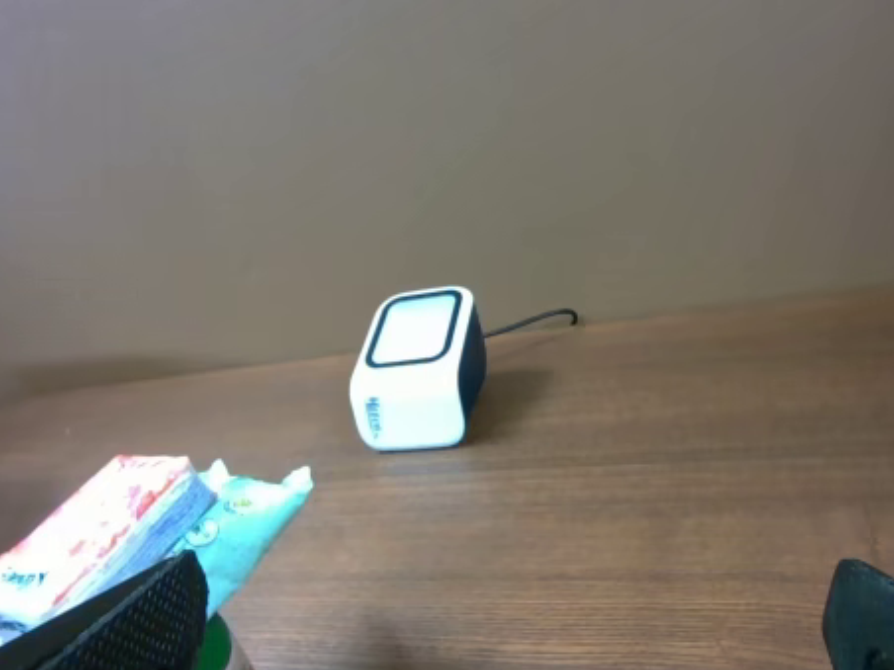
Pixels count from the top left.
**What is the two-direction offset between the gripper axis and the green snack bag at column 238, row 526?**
4.5 in to the left, 4.0 in down

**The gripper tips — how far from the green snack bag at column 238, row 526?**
8.0 in

